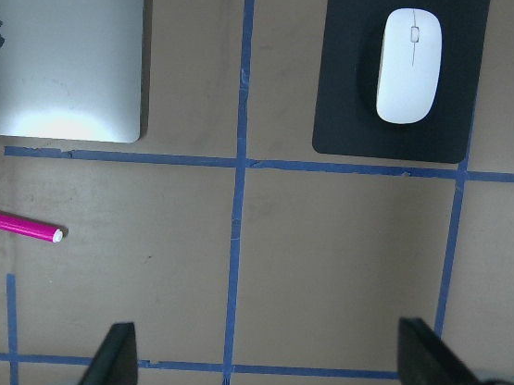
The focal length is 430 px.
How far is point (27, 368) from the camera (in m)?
0.497
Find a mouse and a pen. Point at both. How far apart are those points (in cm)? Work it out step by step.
Mouse: pixel (409, 66), depth: about 42.1 cm
Pen: pixel (0, 220), depth: about 45.9 cm
Offset across the image: about 44.9 cm
Depth offset = 45.9 - 42.1 = 3.8 cm
Straight-line distance = sqrt(offset across the image^2 + depth offset^2) = sqrt(44.9^2 + 3.8^2) = 45.1 cm
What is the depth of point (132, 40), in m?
0.432
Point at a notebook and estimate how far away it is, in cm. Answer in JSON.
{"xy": [35, 45], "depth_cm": 43.1}
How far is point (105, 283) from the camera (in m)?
0.481
